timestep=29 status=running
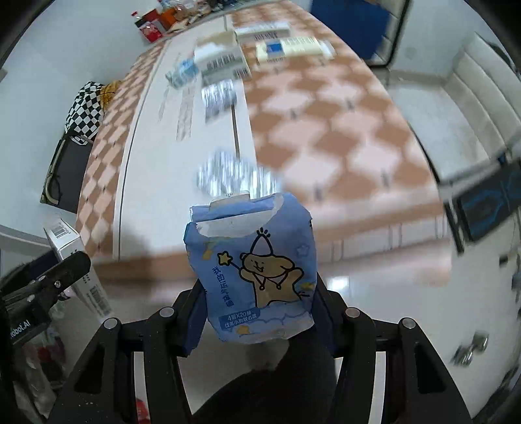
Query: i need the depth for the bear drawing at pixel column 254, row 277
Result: 90 mm
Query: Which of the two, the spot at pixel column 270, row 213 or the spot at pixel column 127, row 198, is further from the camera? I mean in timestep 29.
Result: the spot at pixel column 127, row 198
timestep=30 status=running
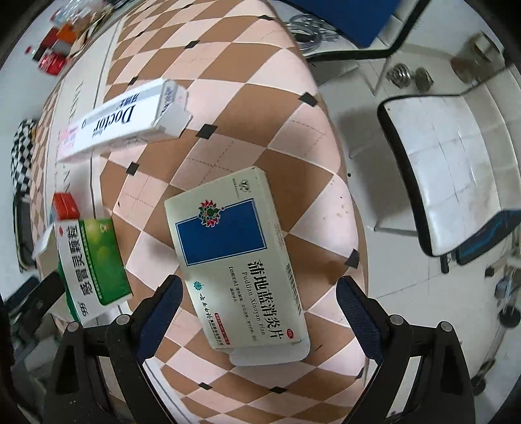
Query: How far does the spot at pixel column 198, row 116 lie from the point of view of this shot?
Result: 141 mm
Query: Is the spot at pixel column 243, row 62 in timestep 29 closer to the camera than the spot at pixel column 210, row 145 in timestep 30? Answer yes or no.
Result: no
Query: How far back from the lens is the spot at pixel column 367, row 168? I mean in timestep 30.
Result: 789 mm
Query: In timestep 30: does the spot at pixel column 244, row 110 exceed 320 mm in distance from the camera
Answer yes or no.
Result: no
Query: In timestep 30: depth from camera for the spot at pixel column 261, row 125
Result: 132 mm
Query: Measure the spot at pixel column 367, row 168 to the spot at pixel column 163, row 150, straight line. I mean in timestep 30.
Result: 864 mm
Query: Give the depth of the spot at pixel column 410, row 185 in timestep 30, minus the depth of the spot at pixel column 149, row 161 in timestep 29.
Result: 114 mm
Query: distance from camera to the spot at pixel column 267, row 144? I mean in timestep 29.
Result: 238 mm
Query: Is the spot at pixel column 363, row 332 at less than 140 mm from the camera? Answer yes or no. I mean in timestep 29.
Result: yes
